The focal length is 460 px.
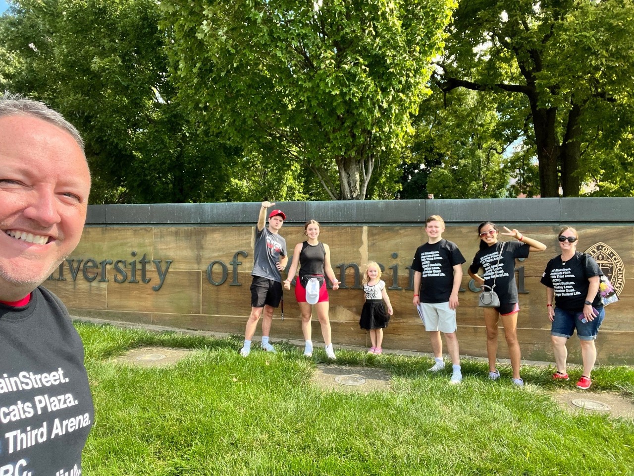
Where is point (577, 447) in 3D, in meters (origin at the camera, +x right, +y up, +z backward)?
(1.83, -1.47, -3.23)

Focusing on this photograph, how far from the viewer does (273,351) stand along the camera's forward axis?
18.7 feet

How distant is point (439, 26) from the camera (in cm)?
894

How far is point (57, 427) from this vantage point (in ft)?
3.38

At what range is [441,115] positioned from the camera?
16297 mm

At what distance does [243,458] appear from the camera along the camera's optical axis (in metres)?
3.01

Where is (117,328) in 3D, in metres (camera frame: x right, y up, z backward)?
(-2.90, -1.32, -6.66)

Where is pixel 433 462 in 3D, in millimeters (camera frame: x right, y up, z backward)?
(759, -1462, -2988)

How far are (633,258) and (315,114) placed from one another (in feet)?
20.0

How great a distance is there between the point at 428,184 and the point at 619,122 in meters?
13.1

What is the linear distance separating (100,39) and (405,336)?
441 inches

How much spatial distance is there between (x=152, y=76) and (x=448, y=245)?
34.8 ft

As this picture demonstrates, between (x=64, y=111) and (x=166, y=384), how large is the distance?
11.2 m

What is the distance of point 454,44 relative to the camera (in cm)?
1298

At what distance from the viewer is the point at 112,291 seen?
7805 mm

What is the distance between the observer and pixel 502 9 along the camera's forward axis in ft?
39.6

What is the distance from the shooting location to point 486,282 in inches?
200

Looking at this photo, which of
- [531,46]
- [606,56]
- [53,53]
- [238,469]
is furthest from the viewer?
[53,53]

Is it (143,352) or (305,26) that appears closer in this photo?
(143,352)

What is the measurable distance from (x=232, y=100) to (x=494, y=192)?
20893 millimetres

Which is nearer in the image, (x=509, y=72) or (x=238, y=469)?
(x=238, y=469)

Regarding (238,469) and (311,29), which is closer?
(238,469)

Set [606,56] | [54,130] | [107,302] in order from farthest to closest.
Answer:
[606,56]
[107,302]
[54,130]
